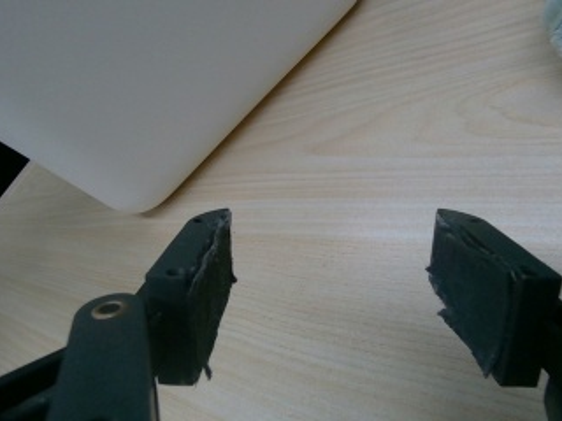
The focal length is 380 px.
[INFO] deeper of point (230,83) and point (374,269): Point (230,83).
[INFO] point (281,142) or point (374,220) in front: Point (374,220).
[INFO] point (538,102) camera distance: 5.7 in.
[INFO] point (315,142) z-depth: 8.2 in.
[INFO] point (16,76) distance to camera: 7.1 in.
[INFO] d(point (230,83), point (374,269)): 5.8 in.
